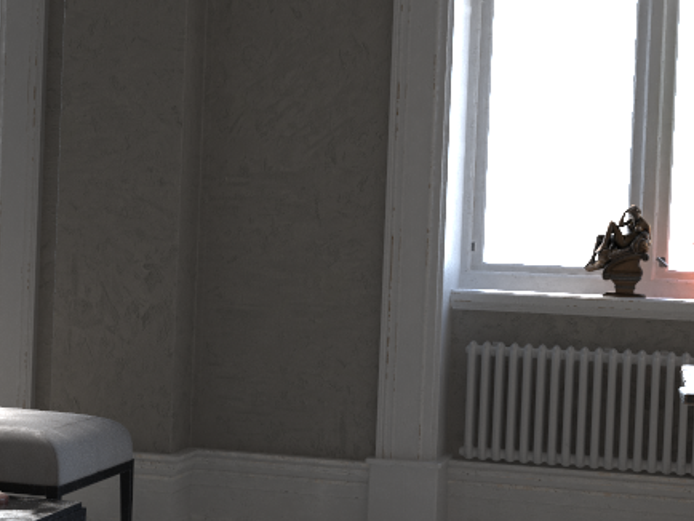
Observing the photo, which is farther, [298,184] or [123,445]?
[298,184]

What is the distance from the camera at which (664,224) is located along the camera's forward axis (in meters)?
5.15

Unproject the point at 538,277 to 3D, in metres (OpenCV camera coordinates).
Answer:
(0.70, 0.06, 5.23)

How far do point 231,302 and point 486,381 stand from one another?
37.8 inches

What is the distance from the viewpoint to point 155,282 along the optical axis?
4.98 m

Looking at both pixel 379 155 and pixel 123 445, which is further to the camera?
pixel 379 155

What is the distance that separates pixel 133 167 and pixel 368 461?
132cm

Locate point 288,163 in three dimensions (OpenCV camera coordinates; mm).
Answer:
(-210, -346, 5070)

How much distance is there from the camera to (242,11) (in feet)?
16.8

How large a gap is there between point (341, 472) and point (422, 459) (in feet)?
0.96

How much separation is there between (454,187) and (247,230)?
764mm

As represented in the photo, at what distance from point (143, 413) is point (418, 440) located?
0.97 metres

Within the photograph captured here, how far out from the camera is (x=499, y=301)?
5.06 metres

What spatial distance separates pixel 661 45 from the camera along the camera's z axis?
5.13m

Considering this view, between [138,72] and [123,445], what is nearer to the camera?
[123,445]

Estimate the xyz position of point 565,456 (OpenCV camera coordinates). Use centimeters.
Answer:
(76, 68, 495)

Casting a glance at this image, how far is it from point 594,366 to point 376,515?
3.01 ft

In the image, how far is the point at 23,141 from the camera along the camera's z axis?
5.28 meters

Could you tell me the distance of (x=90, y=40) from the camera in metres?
5.03

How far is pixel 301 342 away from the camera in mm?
5063

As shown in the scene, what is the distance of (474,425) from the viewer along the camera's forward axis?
16.7ft
